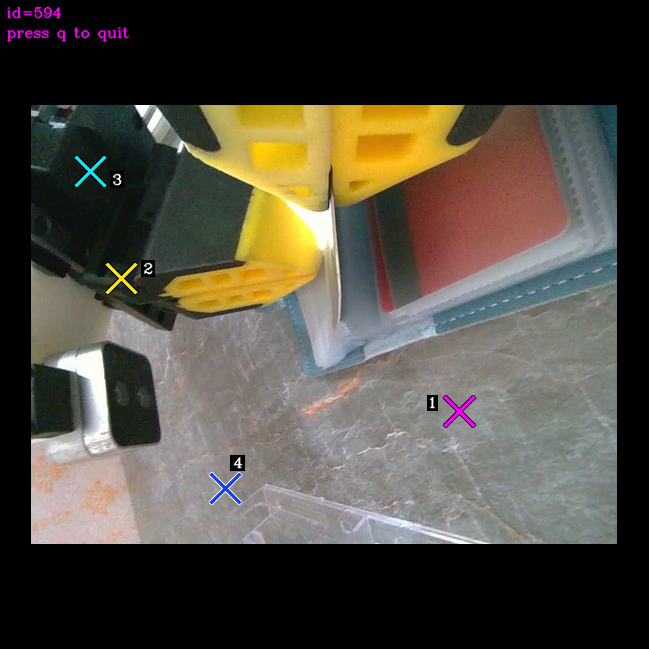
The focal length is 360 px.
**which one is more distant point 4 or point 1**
Point 4.

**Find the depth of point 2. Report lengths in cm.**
Roughly 12.9 cm.

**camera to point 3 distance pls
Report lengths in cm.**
Roughly 12.2 cm.

